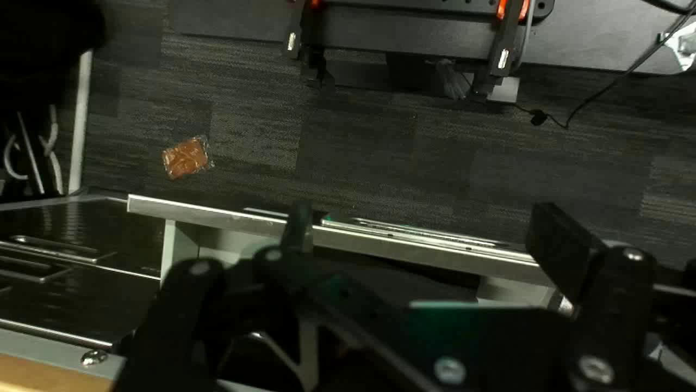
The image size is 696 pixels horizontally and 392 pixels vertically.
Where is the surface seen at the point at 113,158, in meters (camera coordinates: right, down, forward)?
(-0.821, -0.135, 1.387)

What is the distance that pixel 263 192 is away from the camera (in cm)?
129.3

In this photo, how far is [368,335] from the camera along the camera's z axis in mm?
77

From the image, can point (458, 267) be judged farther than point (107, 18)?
No

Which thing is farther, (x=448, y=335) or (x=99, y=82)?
(x=99, y=82)

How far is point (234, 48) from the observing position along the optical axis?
50.61 inches

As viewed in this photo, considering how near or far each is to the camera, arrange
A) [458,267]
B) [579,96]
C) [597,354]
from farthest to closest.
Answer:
1. [579,96]
2. [458,267]
3. [597,354]

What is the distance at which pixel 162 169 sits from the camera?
135.5cm

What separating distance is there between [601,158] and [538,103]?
0.753 feet

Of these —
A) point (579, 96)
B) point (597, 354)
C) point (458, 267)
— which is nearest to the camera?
point (597, 354)

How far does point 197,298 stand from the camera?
94mm

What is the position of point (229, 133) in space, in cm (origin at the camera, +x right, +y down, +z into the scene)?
(-39.4, -21.0, 130.3)

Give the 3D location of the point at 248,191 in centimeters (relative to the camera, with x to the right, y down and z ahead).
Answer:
(-33.3, -2.0, 130.2)

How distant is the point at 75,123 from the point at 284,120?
783 millimetres

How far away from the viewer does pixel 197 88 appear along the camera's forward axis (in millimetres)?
1316

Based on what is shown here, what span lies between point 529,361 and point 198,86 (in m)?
1.403

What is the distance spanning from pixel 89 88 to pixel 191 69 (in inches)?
15.73

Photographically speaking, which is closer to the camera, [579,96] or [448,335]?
[448,335]

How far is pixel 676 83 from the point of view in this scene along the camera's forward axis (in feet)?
3.512

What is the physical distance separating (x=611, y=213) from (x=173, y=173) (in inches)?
53.26

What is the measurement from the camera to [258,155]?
1289 millimetres

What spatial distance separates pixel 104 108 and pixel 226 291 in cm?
155.3

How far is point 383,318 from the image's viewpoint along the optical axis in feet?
0.268
